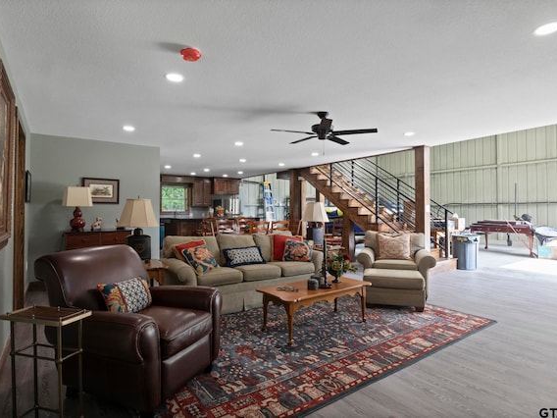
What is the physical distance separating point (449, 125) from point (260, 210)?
31.0ft

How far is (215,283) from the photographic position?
147 inches

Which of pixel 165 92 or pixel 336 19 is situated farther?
pixel 165 92

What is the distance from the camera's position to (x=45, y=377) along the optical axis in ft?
7.61

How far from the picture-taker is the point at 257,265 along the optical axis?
4257 millimetres

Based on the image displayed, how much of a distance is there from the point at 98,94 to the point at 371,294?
12.6 ft

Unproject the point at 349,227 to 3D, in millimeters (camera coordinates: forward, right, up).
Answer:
(7759, 1679, -431)

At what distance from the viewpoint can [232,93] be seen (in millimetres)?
3491

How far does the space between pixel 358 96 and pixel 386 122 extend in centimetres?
121

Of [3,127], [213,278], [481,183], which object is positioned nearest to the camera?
[3,127]

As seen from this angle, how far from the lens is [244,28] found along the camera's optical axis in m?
2.25

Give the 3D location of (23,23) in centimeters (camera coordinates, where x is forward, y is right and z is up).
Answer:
(216, -169, 123)

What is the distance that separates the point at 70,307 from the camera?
2.07m

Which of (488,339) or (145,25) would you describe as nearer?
(145,25)

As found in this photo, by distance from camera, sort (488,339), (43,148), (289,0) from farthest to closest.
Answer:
(43,148)
(488,339)
(289,0)

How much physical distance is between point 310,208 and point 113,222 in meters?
3.47

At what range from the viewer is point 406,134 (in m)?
5.37

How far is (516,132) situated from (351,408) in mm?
12488

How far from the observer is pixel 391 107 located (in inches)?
156

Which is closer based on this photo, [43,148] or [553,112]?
[553,112]

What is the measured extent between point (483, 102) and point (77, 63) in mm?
4200

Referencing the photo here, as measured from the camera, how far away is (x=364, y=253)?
14.8 feet

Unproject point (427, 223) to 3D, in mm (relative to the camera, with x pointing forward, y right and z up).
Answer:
(6368, 2879, -277)
